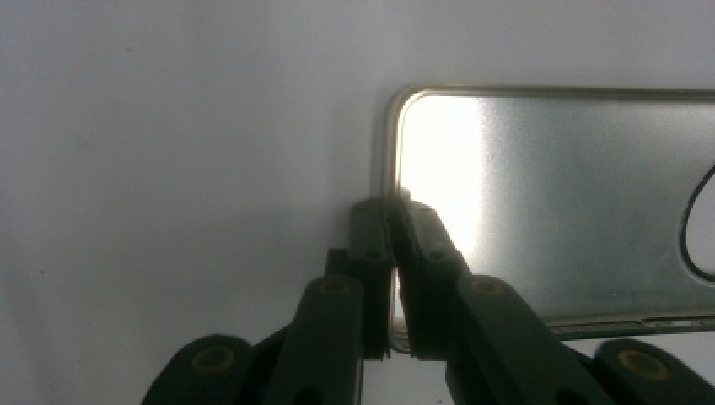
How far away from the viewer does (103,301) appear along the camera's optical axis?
0.107 m

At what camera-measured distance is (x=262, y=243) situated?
109mm

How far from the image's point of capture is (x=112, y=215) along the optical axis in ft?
0.328

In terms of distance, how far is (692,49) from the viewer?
109mm

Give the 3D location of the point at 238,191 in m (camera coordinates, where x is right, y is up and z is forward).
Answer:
(-0.033, 0.003, 0.103)

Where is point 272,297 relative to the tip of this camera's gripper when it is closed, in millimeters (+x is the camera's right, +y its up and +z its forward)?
(-35, -24, 3)

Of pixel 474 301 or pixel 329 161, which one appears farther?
pixel 329 161

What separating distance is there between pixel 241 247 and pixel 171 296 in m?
0.027

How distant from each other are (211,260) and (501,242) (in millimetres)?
86

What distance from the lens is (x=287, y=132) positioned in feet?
0.327

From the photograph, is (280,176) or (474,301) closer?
(474,301)

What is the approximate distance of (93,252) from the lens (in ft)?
0.336

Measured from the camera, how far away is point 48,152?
92 millimetres

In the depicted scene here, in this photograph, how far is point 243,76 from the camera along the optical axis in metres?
0.094

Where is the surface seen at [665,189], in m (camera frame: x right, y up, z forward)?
(0.104, 0.004, 0.122)

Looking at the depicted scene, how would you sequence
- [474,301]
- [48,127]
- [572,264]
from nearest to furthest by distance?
[474,301] → [48,127] → [572,264]

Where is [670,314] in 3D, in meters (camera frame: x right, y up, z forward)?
(0.112, -0.040, 0.130)

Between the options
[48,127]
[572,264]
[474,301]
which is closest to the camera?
[474,301]

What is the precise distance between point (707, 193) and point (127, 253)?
0.188 m

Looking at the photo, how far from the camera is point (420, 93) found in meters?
0.100

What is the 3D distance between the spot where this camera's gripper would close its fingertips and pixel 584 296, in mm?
70

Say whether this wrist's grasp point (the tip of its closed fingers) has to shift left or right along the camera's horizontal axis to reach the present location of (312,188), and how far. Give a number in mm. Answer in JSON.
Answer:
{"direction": "left", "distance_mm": 22}

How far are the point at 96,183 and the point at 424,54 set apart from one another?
0.307ft

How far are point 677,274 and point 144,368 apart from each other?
18.1 cm

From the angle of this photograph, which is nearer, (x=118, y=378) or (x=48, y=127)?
(x=48, y=127)

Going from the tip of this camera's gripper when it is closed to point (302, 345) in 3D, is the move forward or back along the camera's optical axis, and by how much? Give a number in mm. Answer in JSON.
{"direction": "back", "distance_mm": 60}

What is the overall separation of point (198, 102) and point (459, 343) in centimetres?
8.3
